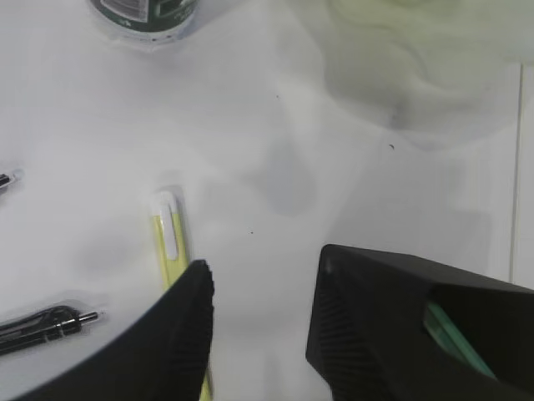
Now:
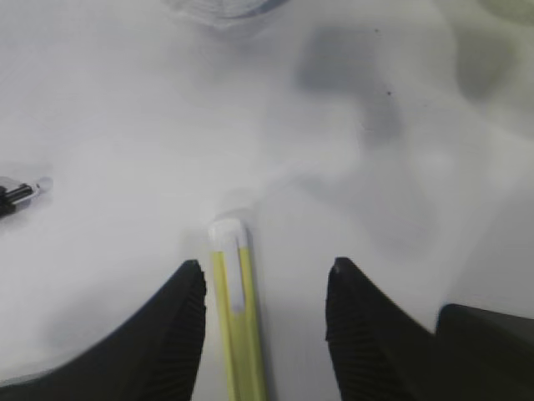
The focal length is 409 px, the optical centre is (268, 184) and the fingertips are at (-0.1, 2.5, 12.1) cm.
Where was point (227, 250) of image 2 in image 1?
[163, 215]
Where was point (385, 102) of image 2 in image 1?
[276, 104]
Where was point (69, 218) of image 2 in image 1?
[40, 198]
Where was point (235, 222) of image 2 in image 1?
[168, 195]
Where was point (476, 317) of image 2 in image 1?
[348, 252]
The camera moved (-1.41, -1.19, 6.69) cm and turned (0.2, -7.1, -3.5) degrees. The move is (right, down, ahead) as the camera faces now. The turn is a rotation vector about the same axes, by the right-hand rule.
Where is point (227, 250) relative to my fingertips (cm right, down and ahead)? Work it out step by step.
Match in image 1: (163, 215)
Lens distortion: small
With the camera's turn undone = (163, 215) rotated by (-0.2, 7.1, 3.5) degrees = (214, 211)
Disparity in y = 211 - 250 = -39 px
Pixels from centre = 211 - 184 = 27 px
Depth = (focal length * move down - pixels from centre * move ahead) / disparity = (409 * (-1.19) - 27 * 6.69) / (-39) = (-486.71 - 180.63) / (-39) = -667.34 / (-39) = 17.1 cm
Right of the camera = (x - centre x) * depth / focal length = (227 - 268) * 17.1 / 409 = -1.7 cm
Down from the camera = (y - centre y) * depth / focal length = (250 - 184) * 17.1 / 409 = 2.8 cm
Offset = (right, down, depth) - fingertips = (-1.7, 2.8, 17.1) - (-0.1, 2.5, 12.1) = (-1.6, 0.3, 5.0) cm
Between the fingers? no
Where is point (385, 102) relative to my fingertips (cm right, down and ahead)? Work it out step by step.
Match in image 1: (276, 104)
Lens distortion: small
With the camera's turn undone = (276, 104) rotated by (-0.2, 7.1, 3.5) degrees = (332, 107)
Disparity in x = 332 - 385 = -53 px
Pixels from centre = 332 - 268 = 64 px
Depth = (focal length * move right - pixels from centre * move ahead) / disparity = (409 * (-1.41) - 64 * 6.69) / (-53) = (-576.69 - 428.16) / (-53) = -1004.85 / (-53) = 19.0 cm
Right of the camera = (x - centre x) * depth / focal length = (385 - 268) * 19.0 / 409 = 5.4 cm
Down from the camera = (y - centre y) * depth / focal length = (102 - 184) * 19.0 / 409 = -3.8 cm
Offset = (right, down, depth) - fingertips = (5.4, -3.8, 19.0) - (-0.1, 2.5, 12.1) = (5.5, -6.3, 6.9) cm
Between the fingers? no
